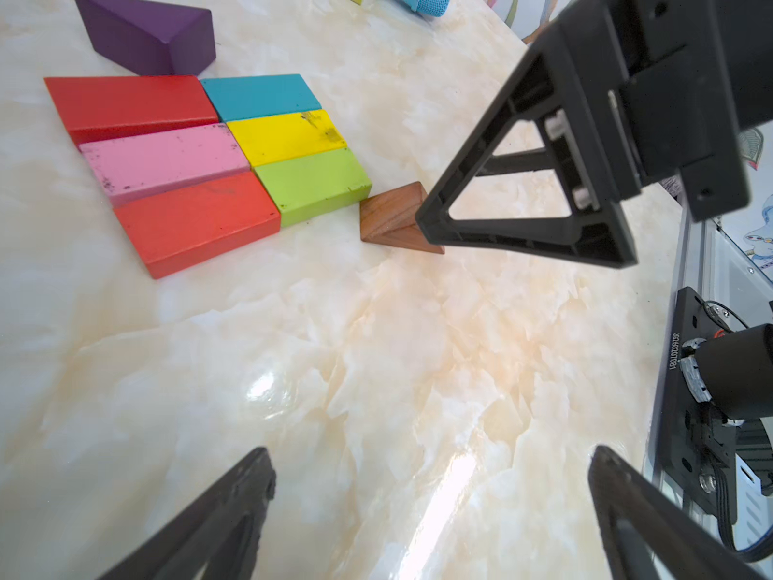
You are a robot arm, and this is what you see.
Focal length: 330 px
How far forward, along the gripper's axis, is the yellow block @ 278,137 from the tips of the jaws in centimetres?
13.9 centimetres
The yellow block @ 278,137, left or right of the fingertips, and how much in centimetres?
8.9 centimetres left
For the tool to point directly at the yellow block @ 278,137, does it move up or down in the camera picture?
up
